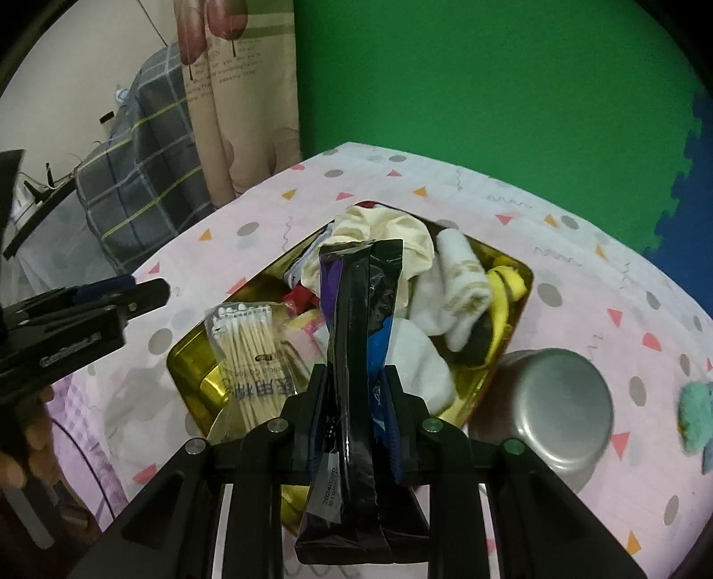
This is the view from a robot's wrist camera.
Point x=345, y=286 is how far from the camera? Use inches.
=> Depth: 4.7in.
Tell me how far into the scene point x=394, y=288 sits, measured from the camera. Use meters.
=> About 0.129m.
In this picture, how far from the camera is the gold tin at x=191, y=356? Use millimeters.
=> Roughly 179mm from the viewpoint.
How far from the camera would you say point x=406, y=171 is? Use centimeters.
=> Estimated at 40.4cm.
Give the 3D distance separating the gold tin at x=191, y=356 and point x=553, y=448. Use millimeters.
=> 250mm or so.
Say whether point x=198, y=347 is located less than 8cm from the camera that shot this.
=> No
